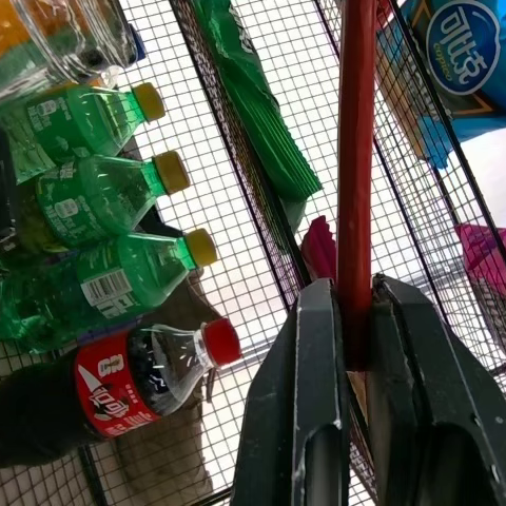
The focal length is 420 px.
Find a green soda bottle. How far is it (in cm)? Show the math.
Position in the image: (46, 305)
Endpoints: (89, 249), (115, 323)
Apparent size = sqrt((115 - 89)^2 + (323 - 249)^2) = 78 px
Physical size: about 5.6 cm
Distance from the camera = focal length * physical size / apparent size = 420 * 5.6 / 78 = 30.2 cm
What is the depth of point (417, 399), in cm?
6.3
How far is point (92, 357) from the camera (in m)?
0.24
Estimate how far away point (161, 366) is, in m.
0.24
